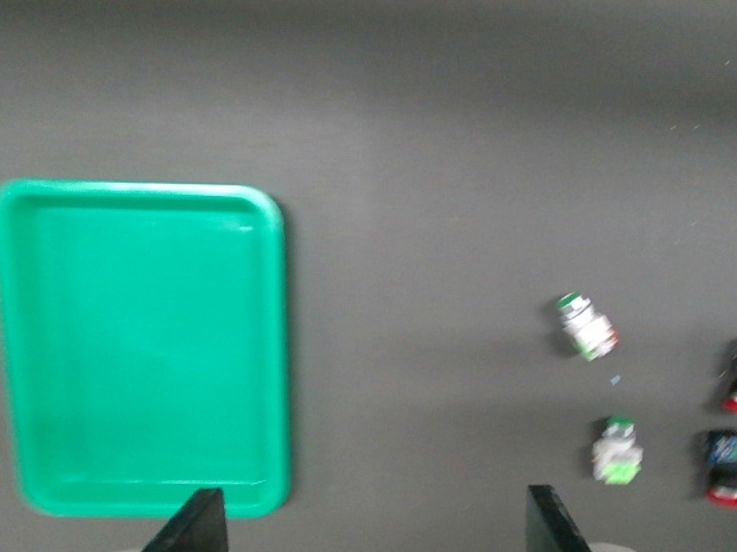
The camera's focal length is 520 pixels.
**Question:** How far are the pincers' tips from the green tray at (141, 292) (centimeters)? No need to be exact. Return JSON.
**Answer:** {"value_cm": 44}

